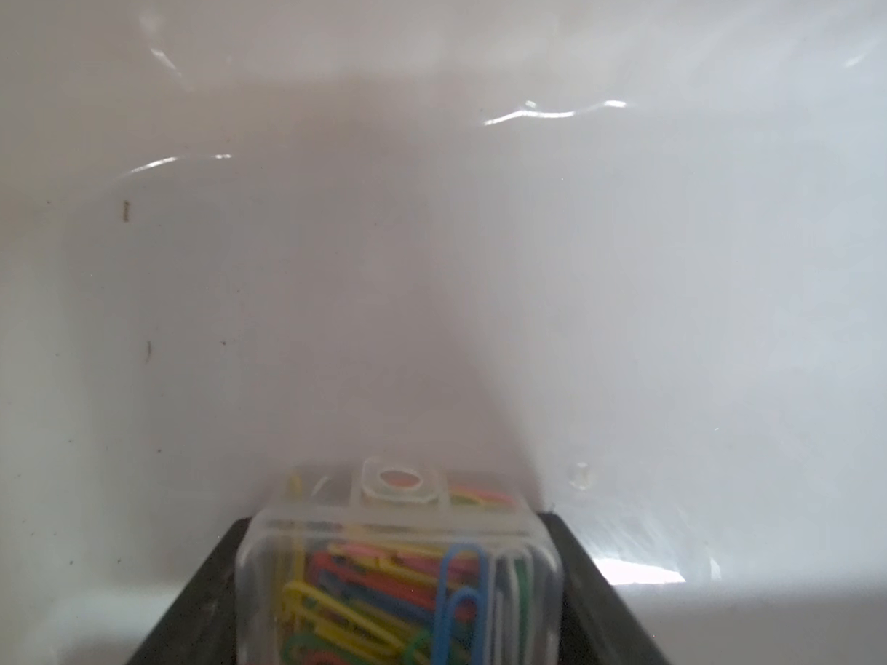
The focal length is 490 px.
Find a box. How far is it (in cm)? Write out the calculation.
Position in the image: (356, 538)
Opposite edges: (236, 591), (561, 591)
Size in the image = 561 - 236 = 325 px
Actual size: about 4.7 cm
Distance from the camera = focal length * actual size / size in the image = 490 * 4.7 / 325 = 7.1 cm
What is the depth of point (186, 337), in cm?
9.3
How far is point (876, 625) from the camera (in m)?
0.096
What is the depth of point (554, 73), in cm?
8.2
